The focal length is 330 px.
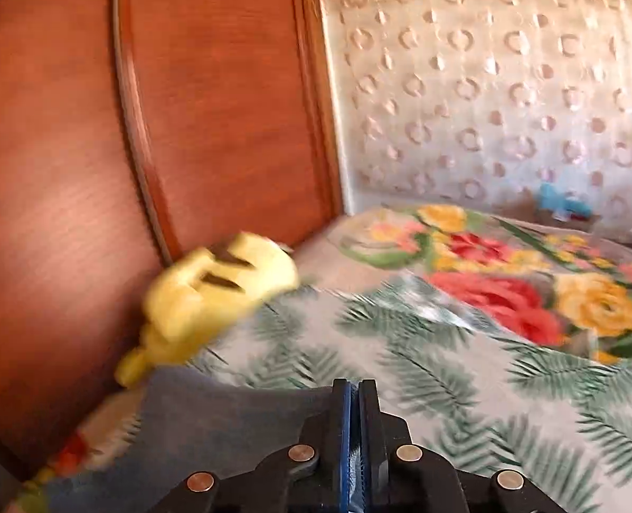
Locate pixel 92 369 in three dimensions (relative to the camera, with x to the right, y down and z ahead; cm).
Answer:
(-57.2, 25.1, 65.5)

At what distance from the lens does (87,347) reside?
25.53 inches

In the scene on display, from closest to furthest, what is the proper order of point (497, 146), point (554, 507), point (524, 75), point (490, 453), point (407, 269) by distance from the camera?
point (554, 507), point (490, 453), point (407, 269), point (524, 75), point (497, 146)

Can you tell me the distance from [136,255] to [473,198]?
5.865 feet

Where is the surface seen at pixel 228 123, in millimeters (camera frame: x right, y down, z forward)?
(-259, -395, 896)

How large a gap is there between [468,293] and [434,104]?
1.399m

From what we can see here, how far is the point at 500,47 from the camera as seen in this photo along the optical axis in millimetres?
1332

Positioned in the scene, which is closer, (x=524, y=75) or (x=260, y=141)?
(x=260, y=141)

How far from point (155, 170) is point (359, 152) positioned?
5.422 ft

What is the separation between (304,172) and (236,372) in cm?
98.4

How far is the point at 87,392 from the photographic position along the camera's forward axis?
0.639 m

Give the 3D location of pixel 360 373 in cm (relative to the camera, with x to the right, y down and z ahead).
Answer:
(4.0, 10.7, 28.9)

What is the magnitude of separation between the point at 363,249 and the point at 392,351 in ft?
2.292

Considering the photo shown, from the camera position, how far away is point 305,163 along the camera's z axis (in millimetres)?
1205

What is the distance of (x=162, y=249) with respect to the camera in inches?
31.49

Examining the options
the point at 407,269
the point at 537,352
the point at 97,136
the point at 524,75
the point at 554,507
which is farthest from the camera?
the point at 524,75

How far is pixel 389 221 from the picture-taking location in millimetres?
1195

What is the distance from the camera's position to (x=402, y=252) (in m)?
0.995

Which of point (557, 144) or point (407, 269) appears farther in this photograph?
point (557, 144)

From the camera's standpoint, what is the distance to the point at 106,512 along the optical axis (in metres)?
0.158

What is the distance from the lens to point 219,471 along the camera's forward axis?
0.162m

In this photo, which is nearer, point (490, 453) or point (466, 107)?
point (490, 453)

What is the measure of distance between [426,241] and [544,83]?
1.255m
